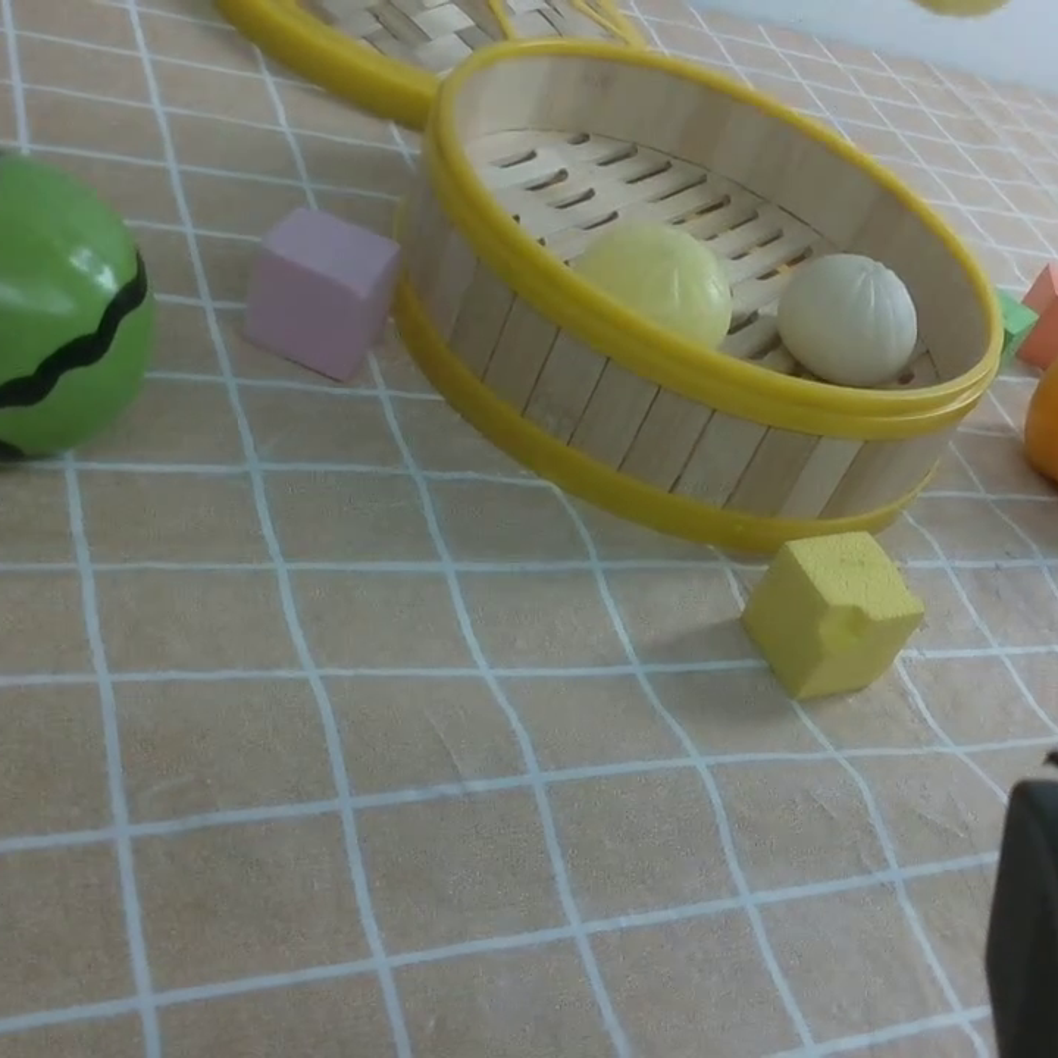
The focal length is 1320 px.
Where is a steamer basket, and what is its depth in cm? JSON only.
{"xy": [748, 457], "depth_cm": 41.5}
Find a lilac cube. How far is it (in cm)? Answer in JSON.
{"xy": [324, 276], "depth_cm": 40.2}
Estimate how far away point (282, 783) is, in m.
0.311
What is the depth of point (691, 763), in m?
0.365
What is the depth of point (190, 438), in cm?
38.1
